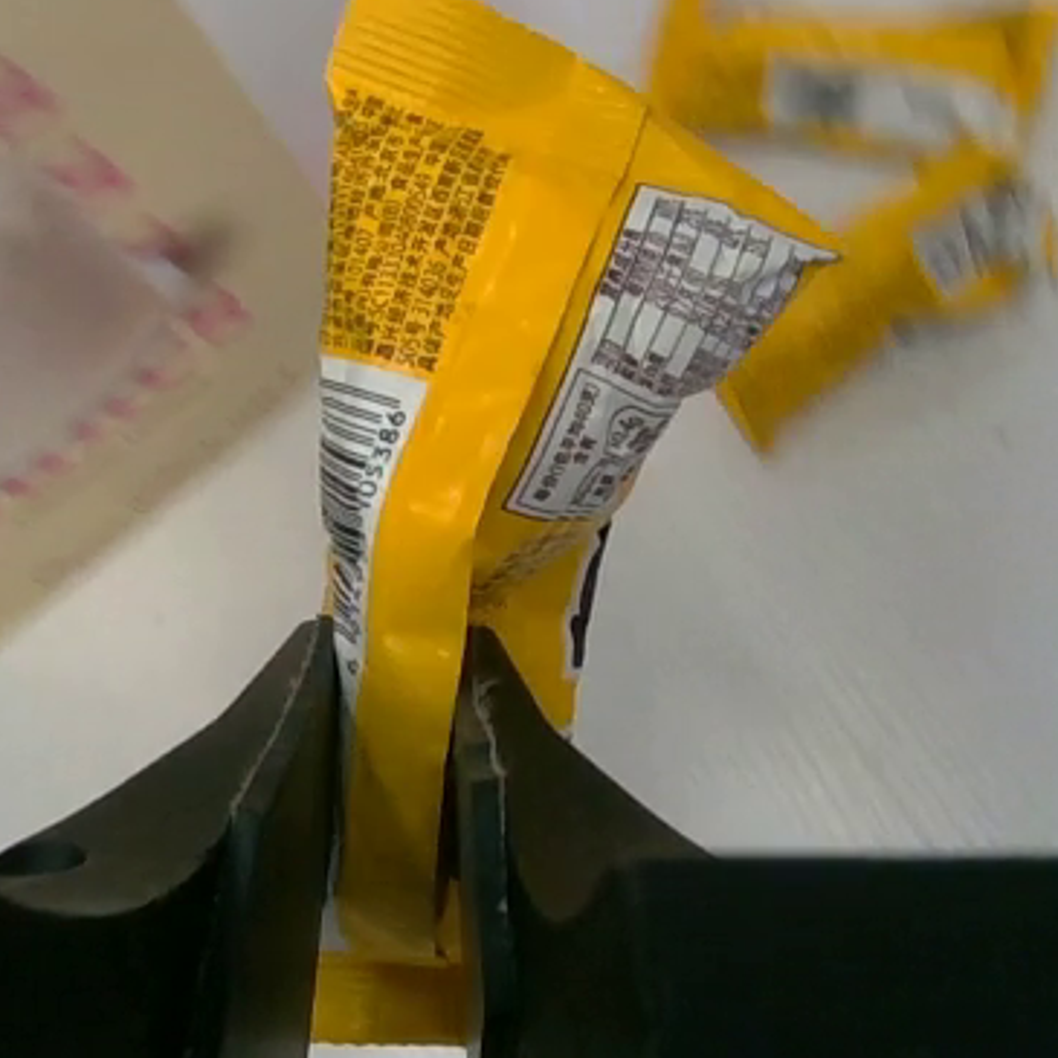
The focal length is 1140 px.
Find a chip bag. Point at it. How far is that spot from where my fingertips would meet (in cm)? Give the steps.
Where the fingertips would meet: at (402, 654), depth ≈ 14.9 cm
Chip bag: at (859, 82), depth ≈ 36.8 cm
Ahead = object depth - fingertip depth = 36.8 - 14.9 = 21.9 cm
Right of the fingertips ≈ 14.0 cm
Down from the fingertips ≈ -16.2 cm
Total distance = sqrt(ahead^2 + right^2 + down^2) = sqrt(21.9^2 + 14.0^2 + (-16.2)^2) = 30.6 cm
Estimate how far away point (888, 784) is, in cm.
32.5
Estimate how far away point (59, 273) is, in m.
0.328
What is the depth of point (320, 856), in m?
0.112
